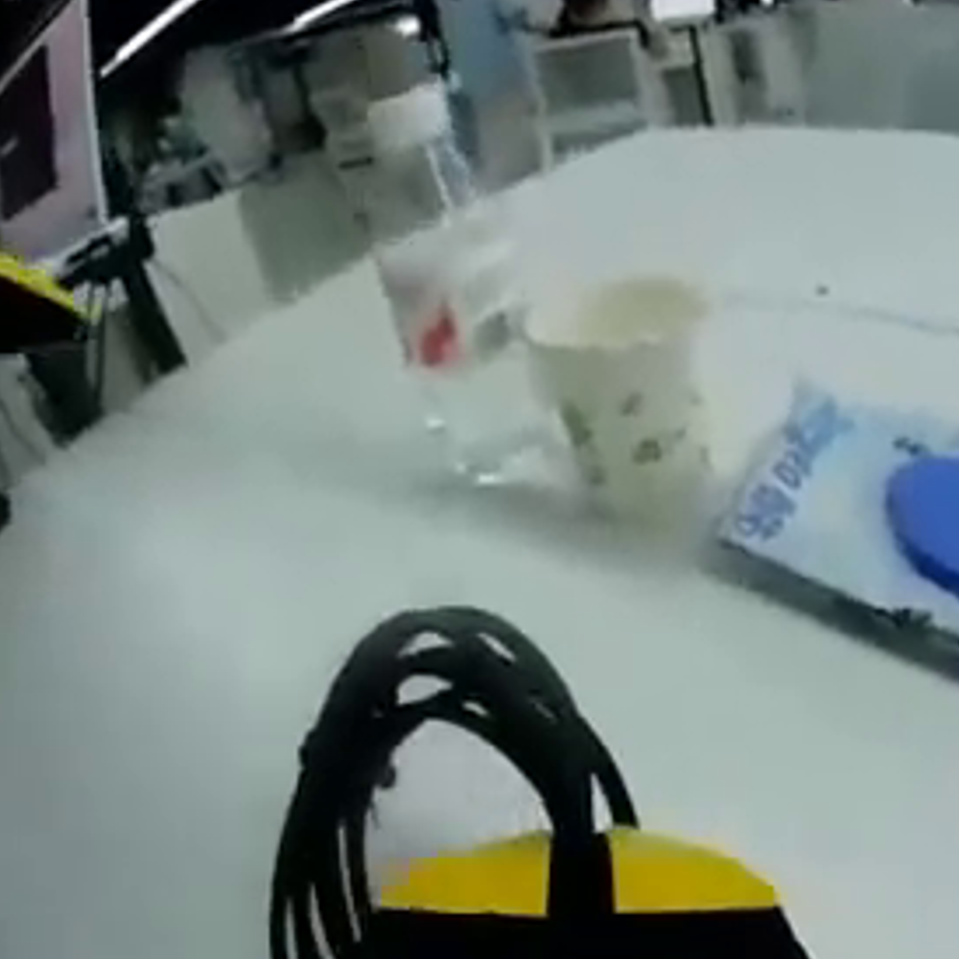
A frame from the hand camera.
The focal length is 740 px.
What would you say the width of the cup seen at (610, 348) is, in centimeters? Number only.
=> 5.6
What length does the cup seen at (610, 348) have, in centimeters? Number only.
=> 9.4
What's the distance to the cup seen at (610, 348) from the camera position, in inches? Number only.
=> 9.8
